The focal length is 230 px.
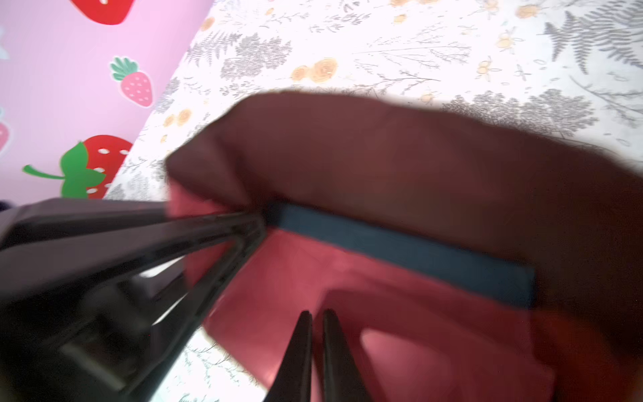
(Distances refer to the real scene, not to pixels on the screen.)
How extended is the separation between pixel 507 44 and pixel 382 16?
16.5 centimetres

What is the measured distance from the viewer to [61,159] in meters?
0.43

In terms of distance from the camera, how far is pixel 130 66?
48.2cm

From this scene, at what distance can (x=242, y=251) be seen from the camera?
0.358ft

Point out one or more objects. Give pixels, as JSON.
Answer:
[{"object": "gift box", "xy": [400, 250]}]

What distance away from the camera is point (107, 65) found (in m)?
0.45

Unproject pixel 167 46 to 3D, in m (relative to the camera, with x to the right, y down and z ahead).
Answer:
(-0.353, -0.326, 0.528)

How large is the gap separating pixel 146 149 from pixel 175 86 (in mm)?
141

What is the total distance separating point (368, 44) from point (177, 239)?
0.34 metres

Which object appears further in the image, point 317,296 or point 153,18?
point 153,18

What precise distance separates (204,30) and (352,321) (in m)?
0.64

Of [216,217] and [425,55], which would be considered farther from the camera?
[425,55]

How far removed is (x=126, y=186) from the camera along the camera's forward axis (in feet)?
1.38

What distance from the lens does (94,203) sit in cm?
9.0

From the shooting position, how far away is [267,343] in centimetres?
10.7

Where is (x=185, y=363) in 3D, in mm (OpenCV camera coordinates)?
(-155, 184, 263)

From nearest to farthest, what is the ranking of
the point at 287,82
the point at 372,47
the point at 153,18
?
the point at 372,47, the point at 287,82, the point at 153,18

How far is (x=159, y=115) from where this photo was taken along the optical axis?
46.1 cm
